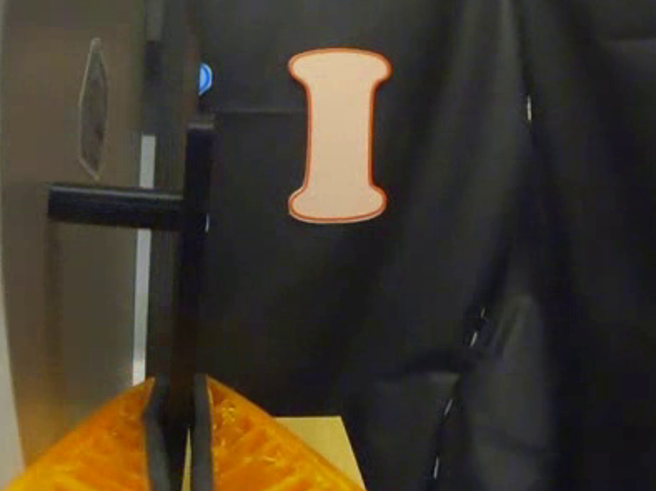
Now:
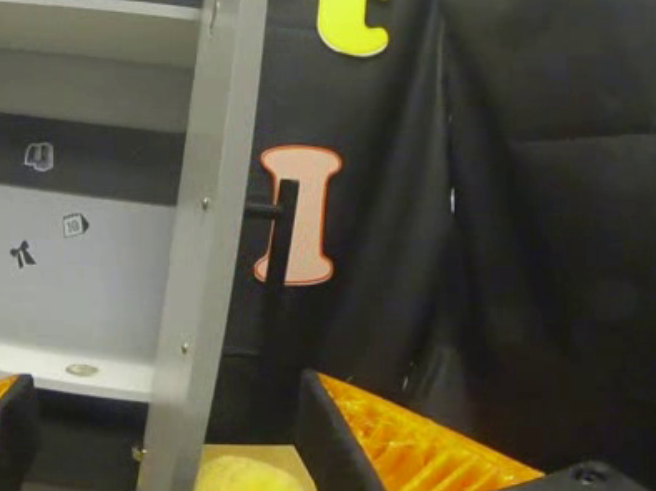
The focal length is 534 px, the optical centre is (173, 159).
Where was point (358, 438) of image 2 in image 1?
on the gripper
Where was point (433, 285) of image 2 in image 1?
[507, 218]
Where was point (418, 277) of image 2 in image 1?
[489, 208]
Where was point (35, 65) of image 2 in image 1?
out of view
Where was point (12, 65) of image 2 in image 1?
out of view
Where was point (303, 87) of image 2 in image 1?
out of view
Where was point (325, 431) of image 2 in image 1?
on the gripper
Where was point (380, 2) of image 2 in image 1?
out of view
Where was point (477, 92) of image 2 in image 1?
out of view
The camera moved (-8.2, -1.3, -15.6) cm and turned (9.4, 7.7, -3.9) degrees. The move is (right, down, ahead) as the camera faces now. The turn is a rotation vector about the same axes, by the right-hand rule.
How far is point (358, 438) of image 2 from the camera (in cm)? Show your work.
Match in image 1: it moves with the camera, so can't triangulate
Depth ≈ 10.1 cm
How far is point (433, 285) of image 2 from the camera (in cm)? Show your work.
Match in image 1: (507, 218)
Lens distortion: too large to triangulate
Depth ≈ 91.6 cm
